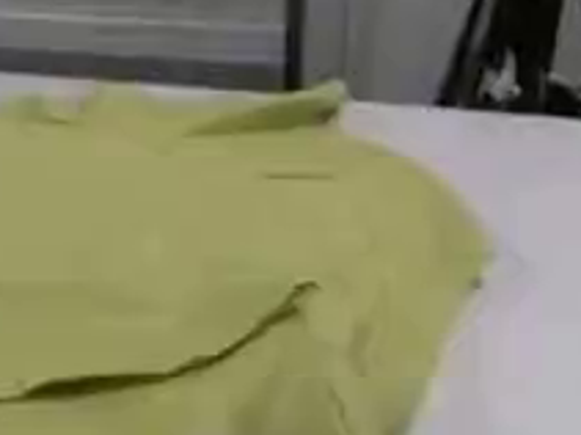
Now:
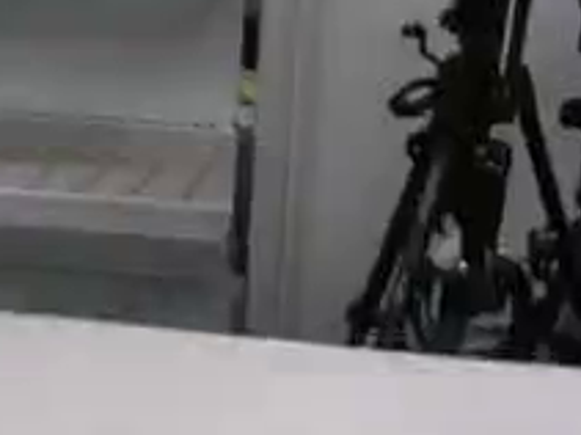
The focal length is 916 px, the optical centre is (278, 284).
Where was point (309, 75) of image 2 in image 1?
out of view
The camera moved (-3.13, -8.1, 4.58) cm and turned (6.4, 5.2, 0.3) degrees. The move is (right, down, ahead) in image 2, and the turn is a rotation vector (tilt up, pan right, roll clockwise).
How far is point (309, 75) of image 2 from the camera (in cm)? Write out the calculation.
Same point in image 1: out of view, so can't triangulate
Depth by eye: about 138.1 cm
